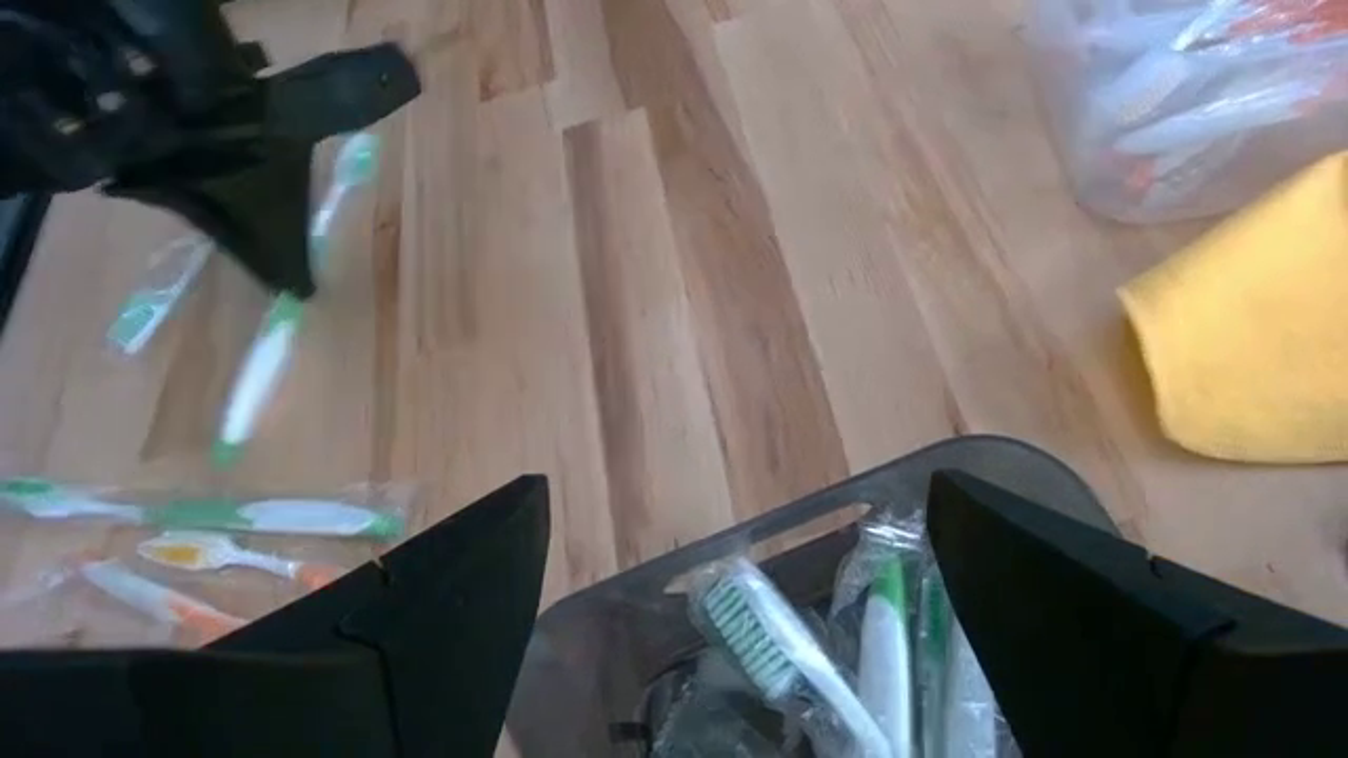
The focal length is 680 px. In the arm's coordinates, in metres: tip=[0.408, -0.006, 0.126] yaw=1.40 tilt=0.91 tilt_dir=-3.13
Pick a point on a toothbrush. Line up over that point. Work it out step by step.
Toothbrush: at (761, 630)
Where the gripper would land: (794, 592)
Gap right in the image ≈ -0.008 m
Gap up in the image ≈ -0.010 m
Image right, in the arm's axes = (cos(yaw), sin(yaw)) = (cos(1.40), sin(1.40)) = (0.170, 0.985)
Image up, in the arm's axes = (-sin(yaw), cos(yaw)) = (-0.985, 0.170)
Move = gap right × image right + gap up × image up = -0.008 × (0.170, 0.985) + (-0.010) × (-0.985, 0.170) = (0.008, -0.010) m
Goal = tip + move = (0.408, -0.006) + (0.008, -0.010) = (0.416, -0.016) m
Distance to move = √(0.008² + (-0.010)²) = 0.013 m
Lined up to begin with (within 0.02 m)? 0.013 < 0.02, so yes
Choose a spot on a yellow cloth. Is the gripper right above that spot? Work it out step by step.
Yellow cloth: at (1237, 308)
Where the gripper would land: (794, 592)
Gap right in the image ≈ 0.141 m
Gap up in the image ≈ 0.086 m
Image right, in the arm's axes = (cos(yaw), sin(yaw)) = (cos(1.40), sin(1.40)) = (0.170, 0.985)
Image up, in the arm's axes = (-sin(yaw), cos(yaw)) = (-0.985, 0.170)
Move = gap right × image right + gap up × image up = 0.141 × (0.170, 0.985) + 0.086 × (-0.985, 0.170) = (-0.061, 0.154) m
Goal = tip + move = (0.408, -0.006) + (-0.061, 0.154) = (0.347, 0.148) m
Distance to move = √((-0.061)² + 0.154²) = 0.166 m
Lined up (within 0.02 m)? 0.166 ≥ 0.02, so no
